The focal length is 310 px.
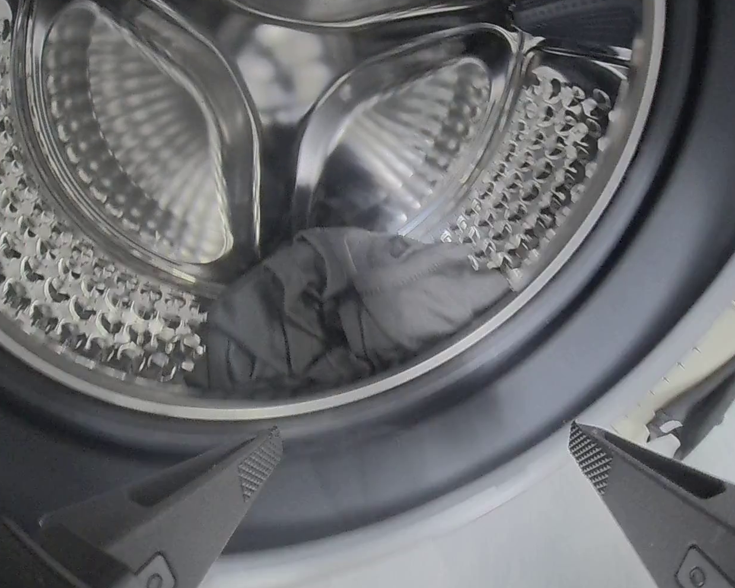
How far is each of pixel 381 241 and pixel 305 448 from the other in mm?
144

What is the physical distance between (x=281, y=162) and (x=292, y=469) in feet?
0.84

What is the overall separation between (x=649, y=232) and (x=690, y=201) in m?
0.03

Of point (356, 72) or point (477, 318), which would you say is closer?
point (477, 318)

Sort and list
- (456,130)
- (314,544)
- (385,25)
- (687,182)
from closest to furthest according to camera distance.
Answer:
(687,182) < (314,544) < (385,25) < (456,130)

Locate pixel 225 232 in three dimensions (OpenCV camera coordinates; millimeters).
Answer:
(-158, -65, 325)

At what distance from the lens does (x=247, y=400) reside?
16.8cm

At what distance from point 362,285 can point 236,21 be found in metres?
0.23

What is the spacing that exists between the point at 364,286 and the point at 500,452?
4.98 inches

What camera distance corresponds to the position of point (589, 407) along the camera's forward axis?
4.76 inches

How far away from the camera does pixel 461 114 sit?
313 mm

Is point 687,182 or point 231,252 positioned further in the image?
point 231,252

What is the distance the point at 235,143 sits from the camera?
0.26 meters

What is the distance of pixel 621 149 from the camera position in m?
0.11

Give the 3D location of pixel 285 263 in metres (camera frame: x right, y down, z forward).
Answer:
(-0.057, -0.020, 0.211)

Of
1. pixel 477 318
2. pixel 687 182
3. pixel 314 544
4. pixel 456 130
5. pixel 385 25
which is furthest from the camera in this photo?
pixel 456 130

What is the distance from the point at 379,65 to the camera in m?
0.24

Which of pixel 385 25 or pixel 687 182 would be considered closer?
pixel 687 182

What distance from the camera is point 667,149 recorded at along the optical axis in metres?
0.09

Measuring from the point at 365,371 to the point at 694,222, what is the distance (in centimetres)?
19.6

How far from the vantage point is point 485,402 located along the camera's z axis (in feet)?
0.51

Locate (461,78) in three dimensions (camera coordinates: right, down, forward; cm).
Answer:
(9.7, -24.0, 28.2)

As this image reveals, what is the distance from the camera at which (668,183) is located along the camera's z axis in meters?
0.09
